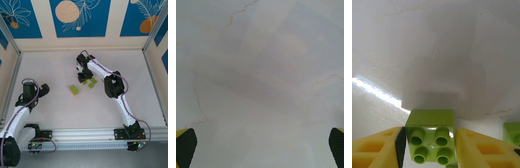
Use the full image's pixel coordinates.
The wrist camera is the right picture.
Prompt: Can you estimate how far pixel (375, 96) is from pixel (429, 122) (inches)?
Response: 2

Prompt: What's the depth of the square lime-green brick seen at (429, 120) in this frame (inches)?
Response: 4

Prompt: Range to pixel (411, 74) (inches)?
Response: 4

Prompt: How far from the camera would you say pixel (375, 96) is (inches)?
Response: 4

Prompt: How far does pixel (417, 145) lie from the point of view of this shot (inches)?
Response: 4

Prompt: does the camera sit more than 2 inches from pixel (429, 122)
Response: yep

Prompt: Tell me the distance between pixel (405, 48) and the square lime-green brick seen at (429, 120). In inches, please.
Response: 2

